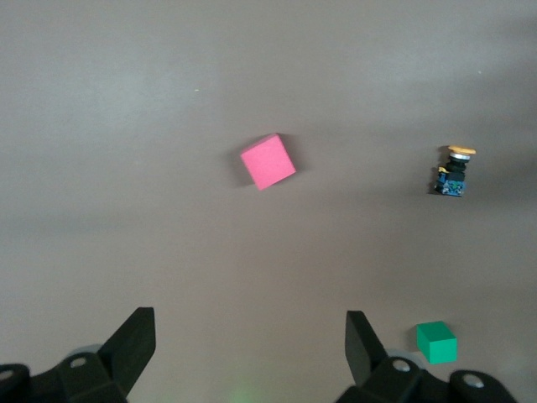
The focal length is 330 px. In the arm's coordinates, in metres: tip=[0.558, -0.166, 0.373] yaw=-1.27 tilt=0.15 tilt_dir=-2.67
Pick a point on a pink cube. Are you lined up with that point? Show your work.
Pink cube: pixel (268, 161)
Spot straight below the gripper: (258, 188)
Gap right in the picture: about 0.017 m
Gap up in the picture: about 0.049 m
Picture right, in the arm's axes = (cos(yaw), sin(yaw)) = (cos(-1.27), sin(-1.27)) = (0.296, -0.955)
Picture up, in the arm's axes = (-sin(yaw), cos(yaw)) = (0.955, 0.296)
Move = gap right * picture right + gap up * picture up = 0.017 * (0.296, -0.955) + 0.049 * (0.955, 0.296) = (0.052, -0.002) m
New position = tip + move = (0.558, -0.166) + (0.052, -0.002) = (0.610, -0.168) m
Distance to move = sqrt(0.052^2 + (-0.002)^2) = 0.052 m
Lined up (within 0.02 m)? 0.052 >= 0.02, so no
